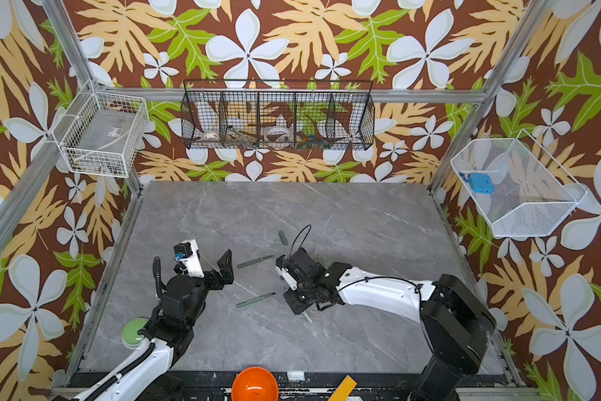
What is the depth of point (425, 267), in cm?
101.1
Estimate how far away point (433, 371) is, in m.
0.578
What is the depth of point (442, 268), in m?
1.009
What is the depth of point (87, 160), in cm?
78.7
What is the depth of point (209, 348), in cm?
84.9
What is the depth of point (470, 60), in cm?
88.6
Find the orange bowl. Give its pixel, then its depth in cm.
(254, 391), 77.2 cm
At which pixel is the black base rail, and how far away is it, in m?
(205, 398), 0.765 m
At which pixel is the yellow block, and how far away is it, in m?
(346, 389), 0.774 m
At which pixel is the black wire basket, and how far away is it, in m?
(223, 115), 0.985 m
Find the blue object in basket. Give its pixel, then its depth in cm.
(480, 182), 87.2 cm
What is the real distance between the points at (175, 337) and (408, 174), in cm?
103.3
